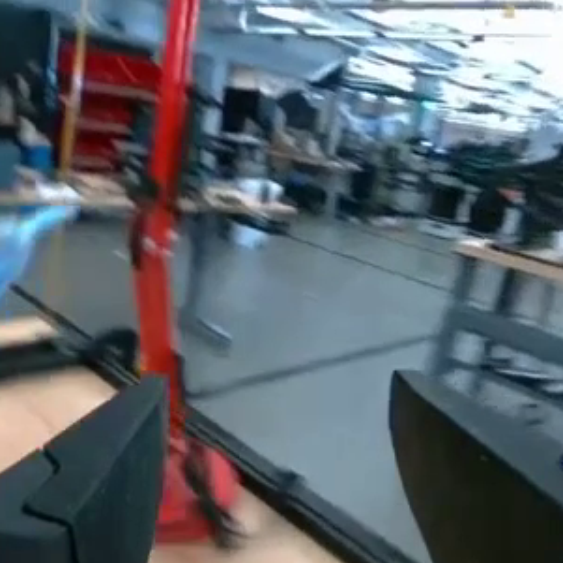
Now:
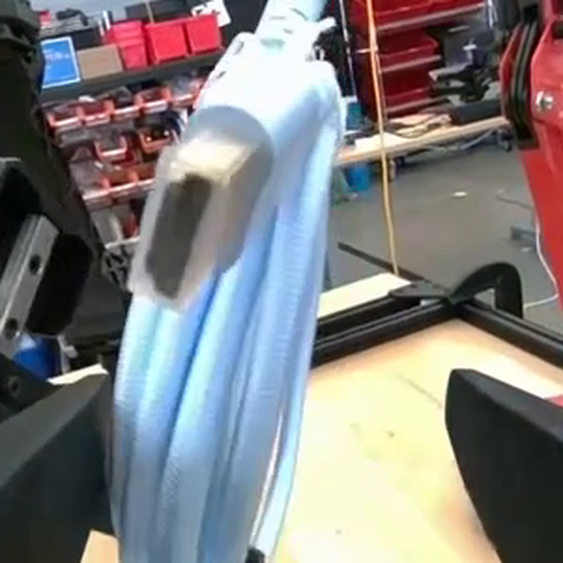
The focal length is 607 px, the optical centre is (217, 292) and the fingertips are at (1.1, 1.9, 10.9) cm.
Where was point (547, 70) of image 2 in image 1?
[154, 226]
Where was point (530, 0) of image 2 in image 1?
[152, 185]
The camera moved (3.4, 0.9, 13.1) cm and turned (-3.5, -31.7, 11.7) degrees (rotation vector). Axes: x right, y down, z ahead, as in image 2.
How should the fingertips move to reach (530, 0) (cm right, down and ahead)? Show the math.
Same point in image 1: (152, 185)
Lens distortion: small
With the camera's turn undone = (152, 185) rotated by (3.5, 31.7, -11.7) degrees = (478, 114)
Parallax in y = 114 − 0 = 114 px
Pixels from centre = 114 − 292 = -178 px
Depth = (focal length × move down − pixels from centre × move ahead) ÷ parallax = (607 × 0.9 − (-178) × 13.1) ÷ 114 = (546.3 − (-2331.8)) ÷ 114 = 2878.1 ÷ 114 = 25.2 cm
Right of the camera ≈ 13.1 cm
Down from the camera ≈ -12.3 cm
From the fingertips = (right, down, depth) − fingertips = (13.1, -12.3, 25.2) − (1.1, 1.9, 10.9) = (12.0, -14.2, 14.3) cm
Would the fingertips close on that exact spot? no
